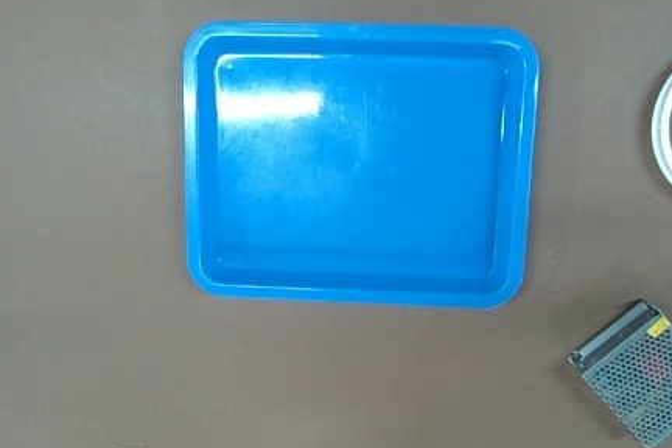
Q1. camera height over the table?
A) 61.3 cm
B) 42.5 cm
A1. A

